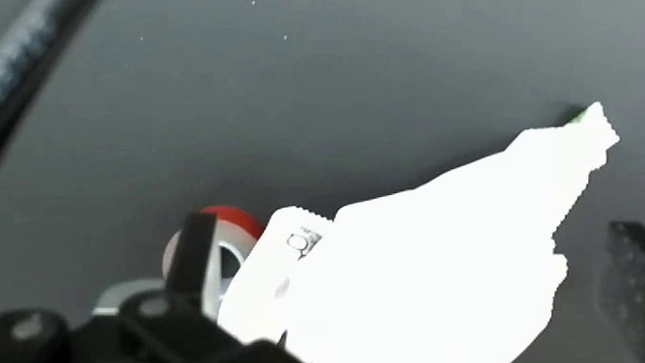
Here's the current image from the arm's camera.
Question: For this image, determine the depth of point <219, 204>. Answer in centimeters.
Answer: 36

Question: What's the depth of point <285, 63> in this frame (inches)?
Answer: 14

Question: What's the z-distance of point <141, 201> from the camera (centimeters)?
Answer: 37

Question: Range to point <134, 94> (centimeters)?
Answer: 35

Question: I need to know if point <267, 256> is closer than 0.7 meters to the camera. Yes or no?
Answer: yes

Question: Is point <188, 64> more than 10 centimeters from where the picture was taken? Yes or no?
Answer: yes

